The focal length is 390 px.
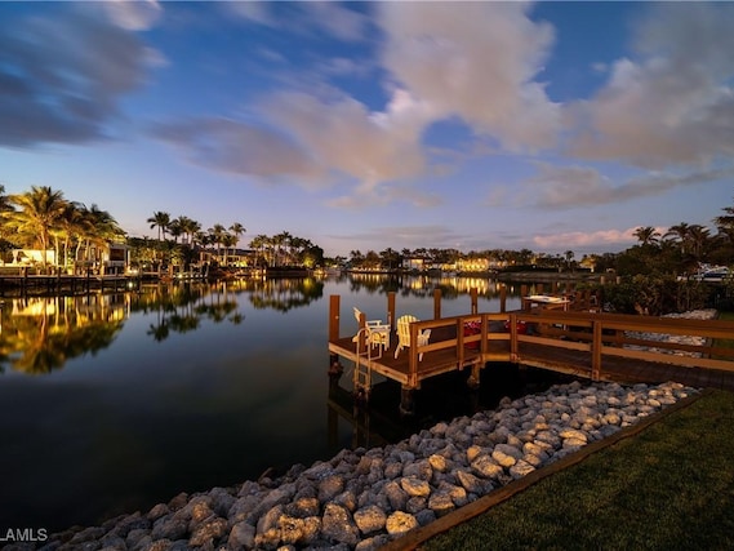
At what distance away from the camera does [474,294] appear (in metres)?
16.6

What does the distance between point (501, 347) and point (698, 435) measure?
5.31 meters

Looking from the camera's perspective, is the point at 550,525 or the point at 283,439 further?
the point at 283,439

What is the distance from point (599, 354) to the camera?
26.3 feet

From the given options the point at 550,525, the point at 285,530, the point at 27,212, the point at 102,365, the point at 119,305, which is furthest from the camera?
the point at 27,212

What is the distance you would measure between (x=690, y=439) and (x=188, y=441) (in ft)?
27.7

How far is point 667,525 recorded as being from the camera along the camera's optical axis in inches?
124

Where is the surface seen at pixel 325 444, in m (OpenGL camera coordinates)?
(-0.85, -3.51, -8.12)

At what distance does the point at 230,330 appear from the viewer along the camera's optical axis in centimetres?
2201

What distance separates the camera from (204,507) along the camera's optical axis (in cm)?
455

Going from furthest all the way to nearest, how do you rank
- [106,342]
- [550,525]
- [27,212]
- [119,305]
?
[27,212], [119,305], [106,342], [550,525]

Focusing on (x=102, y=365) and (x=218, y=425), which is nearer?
(x=218, y=425)

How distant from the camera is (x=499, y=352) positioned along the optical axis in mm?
9616

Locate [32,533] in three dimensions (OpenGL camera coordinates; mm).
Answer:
(-4473, -3461, -5285)

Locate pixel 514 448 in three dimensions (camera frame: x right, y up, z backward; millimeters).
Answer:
(1916, -2255, -5061)

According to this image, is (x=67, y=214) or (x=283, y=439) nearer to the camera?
(x=283, y=439)

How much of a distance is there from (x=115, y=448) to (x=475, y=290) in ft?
43.7

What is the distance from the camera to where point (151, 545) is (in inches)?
155

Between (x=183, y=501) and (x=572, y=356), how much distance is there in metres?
8.39

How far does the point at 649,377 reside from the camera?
24.9ft

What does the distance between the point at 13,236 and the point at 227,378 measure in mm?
51383

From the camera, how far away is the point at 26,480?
6609 millimetres

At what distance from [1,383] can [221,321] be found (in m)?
13.4
